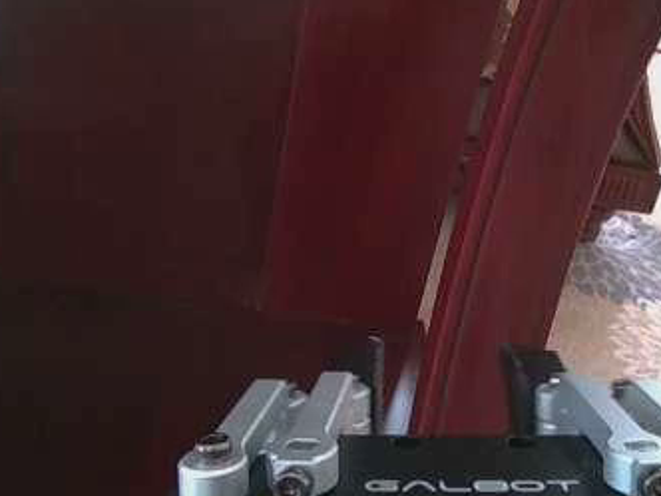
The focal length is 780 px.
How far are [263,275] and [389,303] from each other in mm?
147

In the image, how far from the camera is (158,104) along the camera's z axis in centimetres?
75.9

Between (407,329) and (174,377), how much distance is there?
0.896 ft

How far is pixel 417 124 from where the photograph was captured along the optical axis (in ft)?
2.590

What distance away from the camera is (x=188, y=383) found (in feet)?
2.593

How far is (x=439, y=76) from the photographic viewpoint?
0.765 metres

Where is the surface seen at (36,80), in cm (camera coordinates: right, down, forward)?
(-27.2, -15.7, 74.3)

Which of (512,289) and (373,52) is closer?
(512,289)

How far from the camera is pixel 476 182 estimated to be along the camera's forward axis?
429 millimetres

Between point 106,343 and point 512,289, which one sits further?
point 106,343

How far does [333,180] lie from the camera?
814mm

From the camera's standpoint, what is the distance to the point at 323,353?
2.791 ft

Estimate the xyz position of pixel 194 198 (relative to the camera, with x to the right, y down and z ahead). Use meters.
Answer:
(-0.137, -0.052, 0.810)

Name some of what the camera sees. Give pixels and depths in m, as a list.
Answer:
- red-brown table leg (576, 104): 0.387 m

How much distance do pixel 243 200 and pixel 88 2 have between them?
0.787ft

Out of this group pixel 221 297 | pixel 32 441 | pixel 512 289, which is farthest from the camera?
pixel 221 297

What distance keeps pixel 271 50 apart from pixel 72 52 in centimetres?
18.2

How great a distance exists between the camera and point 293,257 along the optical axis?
0.854m
